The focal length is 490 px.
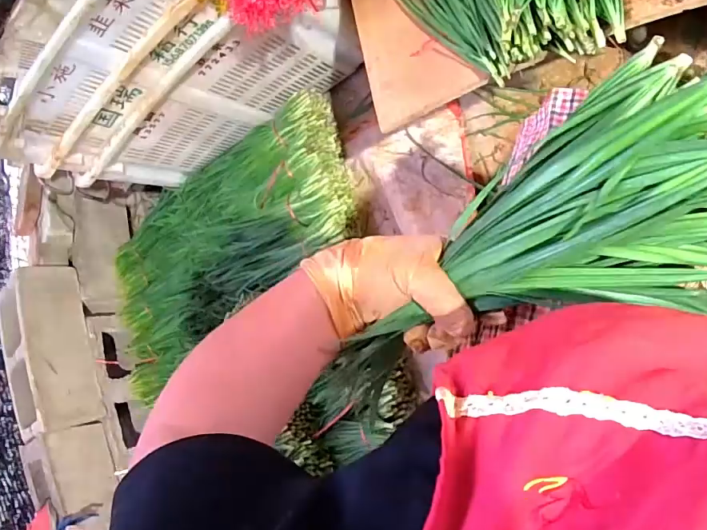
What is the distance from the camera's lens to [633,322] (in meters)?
0.191

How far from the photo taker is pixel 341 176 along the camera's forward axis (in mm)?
926

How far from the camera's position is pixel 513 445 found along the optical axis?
156mm

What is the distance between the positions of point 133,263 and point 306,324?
1.087 meters

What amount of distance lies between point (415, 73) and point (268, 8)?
23.0 centimetres

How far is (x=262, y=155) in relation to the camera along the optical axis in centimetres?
100.9

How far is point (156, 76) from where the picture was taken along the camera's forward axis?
759mm

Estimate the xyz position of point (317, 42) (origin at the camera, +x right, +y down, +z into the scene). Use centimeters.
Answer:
(-8.7, -40.7, 84.3)

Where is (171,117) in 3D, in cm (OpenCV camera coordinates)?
(-36.6, -28.7, 88.3)

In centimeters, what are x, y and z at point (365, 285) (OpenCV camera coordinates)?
(0.8, 1.4, 33.3)

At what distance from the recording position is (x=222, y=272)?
1.024 meters

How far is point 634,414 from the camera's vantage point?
0.151m

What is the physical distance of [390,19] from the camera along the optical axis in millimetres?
636

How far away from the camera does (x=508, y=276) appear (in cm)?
29.5
